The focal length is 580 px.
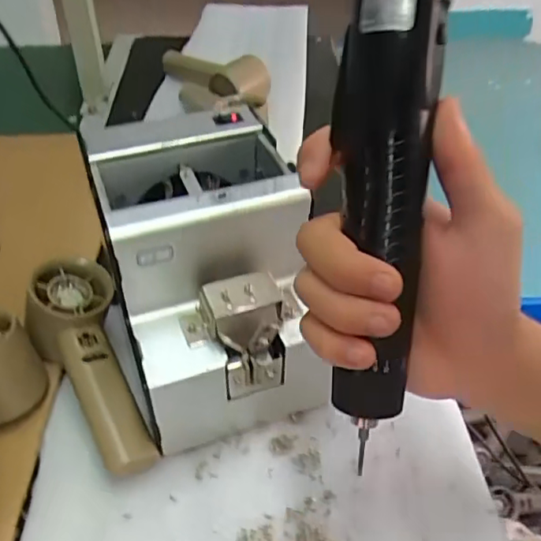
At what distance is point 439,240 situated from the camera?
24.9 cm

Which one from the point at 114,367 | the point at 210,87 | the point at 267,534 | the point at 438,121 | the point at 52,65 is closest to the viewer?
the point at 438,121

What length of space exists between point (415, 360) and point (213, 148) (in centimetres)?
21.5

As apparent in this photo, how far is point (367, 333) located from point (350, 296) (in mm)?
18

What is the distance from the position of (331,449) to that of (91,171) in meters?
0.238

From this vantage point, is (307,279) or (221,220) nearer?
(307,279)

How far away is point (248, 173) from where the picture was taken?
0.425 meters

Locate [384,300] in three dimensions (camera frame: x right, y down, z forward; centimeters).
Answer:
(4.7, 1.2, 23.8)

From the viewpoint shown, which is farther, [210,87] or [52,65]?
[52,65]

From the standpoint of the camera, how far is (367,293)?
0.783 feet

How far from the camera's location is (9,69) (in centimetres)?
94.0

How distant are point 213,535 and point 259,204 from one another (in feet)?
0.644

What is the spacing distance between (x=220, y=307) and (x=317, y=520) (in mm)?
139

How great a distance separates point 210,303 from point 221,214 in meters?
0.052

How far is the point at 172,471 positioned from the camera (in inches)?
14.40

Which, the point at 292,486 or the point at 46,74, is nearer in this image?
the point at 292,486

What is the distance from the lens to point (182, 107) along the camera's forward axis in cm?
73.7

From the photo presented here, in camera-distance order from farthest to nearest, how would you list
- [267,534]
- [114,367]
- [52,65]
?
[52,65]
[114,367]
[267,534]

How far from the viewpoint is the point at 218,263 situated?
365mm

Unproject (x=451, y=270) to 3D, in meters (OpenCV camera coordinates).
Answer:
(0.077, 0.000, 0.246)

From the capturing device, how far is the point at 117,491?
35.1 cm

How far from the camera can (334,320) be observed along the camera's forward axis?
0.808 ft

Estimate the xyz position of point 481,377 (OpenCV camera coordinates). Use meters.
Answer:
(0.097, 0.049, 0.267)
